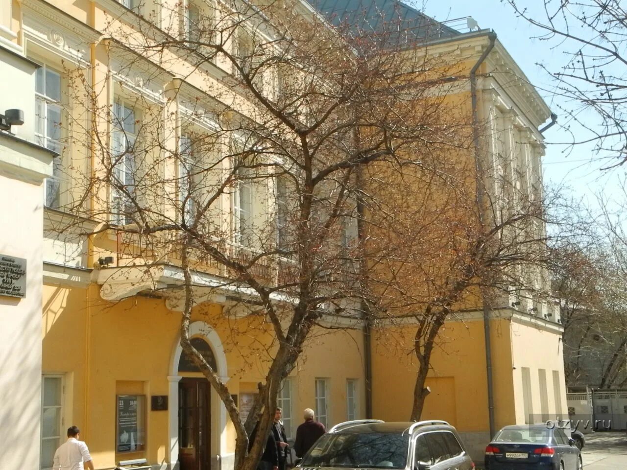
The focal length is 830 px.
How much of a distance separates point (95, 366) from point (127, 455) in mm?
1844

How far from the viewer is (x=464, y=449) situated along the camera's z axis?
1244 centimetres

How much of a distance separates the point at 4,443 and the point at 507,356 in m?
17.2

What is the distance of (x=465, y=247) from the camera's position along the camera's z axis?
1616 cm

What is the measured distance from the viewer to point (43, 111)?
13617 mm

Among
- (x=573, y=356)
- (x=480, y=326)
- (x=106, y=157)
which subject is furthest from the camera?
(x=573, y=356)

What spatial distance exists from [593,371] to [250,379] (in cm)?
4140

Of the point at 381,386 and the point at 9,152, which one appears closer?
the point at 9,152

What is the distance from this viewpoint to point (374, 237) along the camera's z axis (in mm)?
12688

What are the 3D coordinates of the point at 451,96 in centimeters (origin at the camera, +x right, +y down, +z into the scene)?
(420, -420, 2527)

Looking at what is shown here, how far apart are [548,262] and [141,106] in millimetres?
8954

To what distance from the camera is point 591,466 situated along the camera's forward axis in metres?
23.6

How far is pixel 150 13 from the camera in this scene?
16031 millimetres

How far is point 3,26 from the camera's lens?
10820 millimetres

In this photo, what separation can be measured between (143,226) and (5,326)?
2404mm

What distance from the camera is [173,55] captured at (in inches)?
683

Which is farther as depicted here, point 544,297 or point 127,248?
point 544,297

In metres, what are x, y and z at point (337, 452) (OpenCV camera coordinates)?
(0.32, 2.85, 10.92)

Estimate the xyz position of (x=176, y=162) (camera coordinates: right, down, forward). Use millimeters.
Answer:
(-2164, -1145, 13117)

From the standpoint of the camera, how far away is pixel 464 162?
18.6 m

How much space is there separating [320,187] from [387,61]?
243 centimetres

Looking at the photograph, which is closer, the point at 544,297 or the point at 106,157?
the point at 106,157

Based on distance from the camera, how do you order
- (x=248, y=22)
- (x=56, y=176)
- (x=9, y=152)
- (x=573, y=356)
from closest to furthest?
1. (x=9, y=152)
2. (x=56, y=176)
3. (x=248, y=22)
4. (x=573, y=356)
